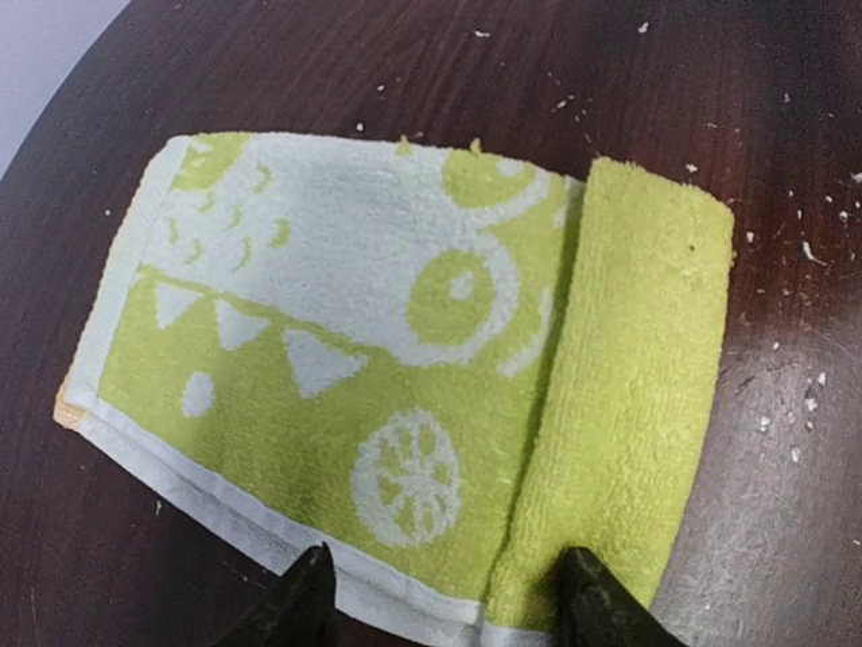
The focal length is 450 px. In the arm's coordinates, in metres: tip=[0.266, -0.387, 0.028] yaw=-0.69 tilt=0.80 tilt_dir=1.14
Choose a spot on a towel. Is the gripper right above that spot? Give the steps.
Towel: pixel (426, 360)
Going straight down, the gripper lands at: (449, 570)
Error right in the picture ≈ -0.006 m
Error up in the picture ≈ 0.050 m
Picture right, in the arm's axes = (cos(yaw), sin(yaw)) = (cos(-0.69), sin(-0.69)) = (0.771, -0.637)
Picture up, in the arm's axes = (-sin(yaw), cos(yaw)) = (0.637, 0.771)
Move = error right × picture right + error up × picture up = -0.006 × (0.771, -0.637) + 0.050 × (0.637, 0.771) = (0.027, 0.042) m
New position = tip + move = (0.266, -0.387) + (0.027, 0.042) = (0.293, -0.345) m
Length of the move = √(0.027² + 0.042²) = 0.050 m
Lined up (within 0.02 m)? 0.050 ≥ 0.02, so no
